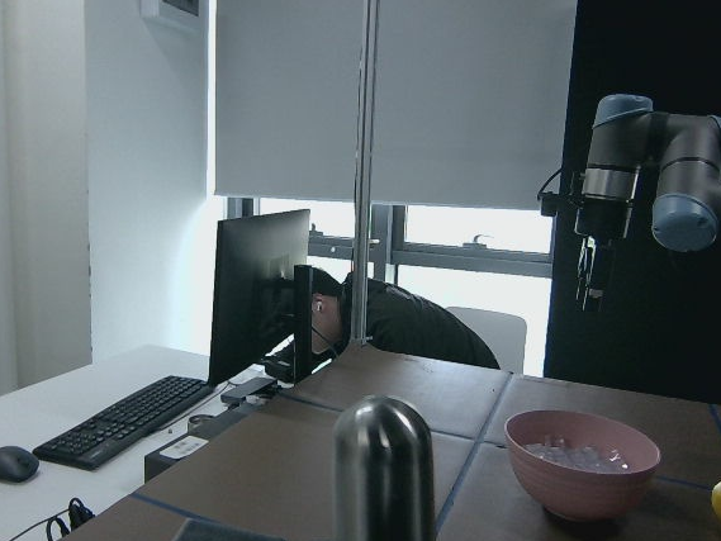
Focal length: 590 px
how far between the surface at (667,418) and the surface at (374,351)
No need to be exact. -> 0.70 meters
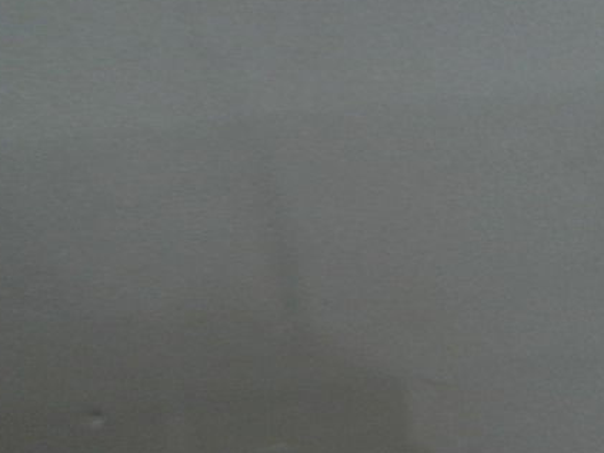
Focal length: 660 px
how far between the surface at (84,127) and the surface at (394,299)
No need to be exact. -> 0.10 meters
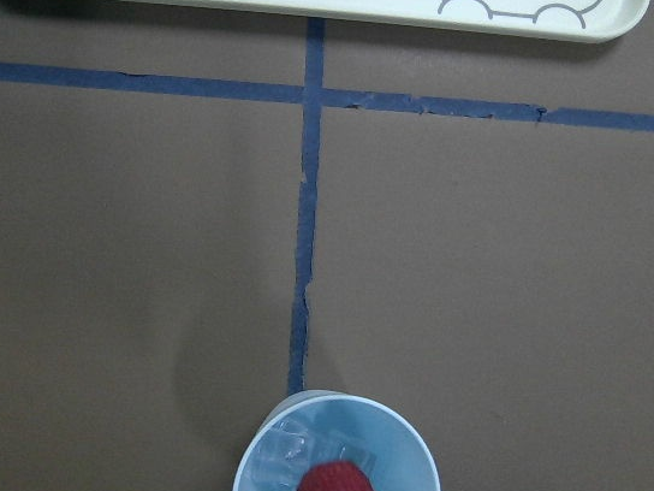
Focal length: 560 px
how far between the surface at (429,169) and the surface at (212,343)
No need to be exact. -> 0.15 meters
